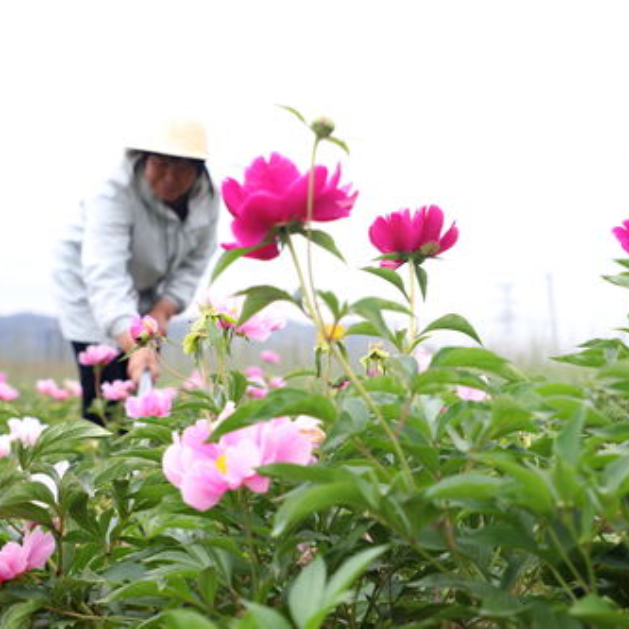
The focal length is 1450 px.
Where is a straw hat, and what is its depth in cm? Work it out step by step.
Location: (172, 138)
Opposite edges: (129, 142), (204, 138)
Span in the image = sqrt((204 - 129)**2 + (142 - 138)**2) = 75 px
Real span ~ 25.5 cm
Depth = focal length * real span / span in the image = 1450 * 25.5 / 75 = 493.0 cm
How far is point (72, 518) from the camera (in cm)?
246.2
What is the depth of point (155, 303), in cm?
557.8
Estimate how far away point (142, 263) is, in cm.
540.2
